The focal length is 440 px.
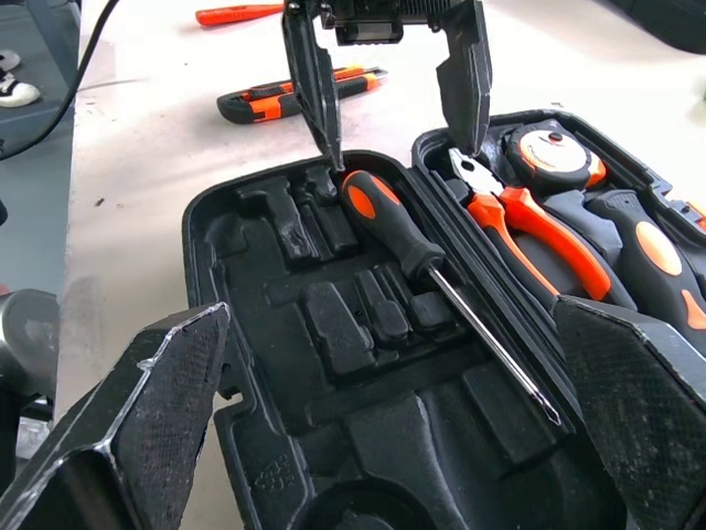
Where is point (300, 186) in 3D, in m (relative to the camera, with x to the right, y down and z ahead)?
(-0.029, -0.048, 0.273)

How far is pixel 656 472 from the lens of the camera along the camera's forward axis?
0.066m

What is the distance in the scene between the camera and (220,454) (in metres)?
0.194

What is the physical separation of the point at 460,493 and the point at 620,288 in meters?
0.135

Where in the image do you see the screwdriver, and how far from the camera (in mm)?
(403, 232), 243 mm

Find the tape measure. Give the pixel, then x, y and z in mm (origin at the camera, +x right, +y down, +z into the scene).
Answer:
(552, 155), at (135, -71, 284)

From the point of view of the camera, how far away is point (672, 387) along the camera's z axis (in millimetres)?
63

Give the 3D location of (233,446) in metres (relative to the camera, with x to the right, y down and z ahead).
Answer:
(-0.045, 0.072, 0.170)

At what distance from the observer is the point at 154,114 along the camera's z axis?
0.355m

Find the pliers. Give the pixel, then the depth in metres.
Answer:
[530, 226], 0.255 metres

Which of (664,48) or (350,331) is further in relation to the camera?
(664,48)

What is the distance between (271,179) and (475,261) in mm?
131

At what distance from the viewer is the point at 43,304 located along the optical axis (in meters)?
0.366

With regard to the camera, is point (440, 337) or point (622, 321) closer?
point (622, 321)

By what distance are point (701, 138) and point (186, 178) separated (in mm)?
400

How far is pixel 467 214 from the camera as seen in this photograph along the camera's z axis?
0.245 meters

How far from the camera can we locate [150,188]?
0.301 meters

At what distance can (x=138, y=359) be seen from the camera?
6.8cm

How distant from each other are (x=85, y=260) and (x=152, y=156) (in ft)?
0.325
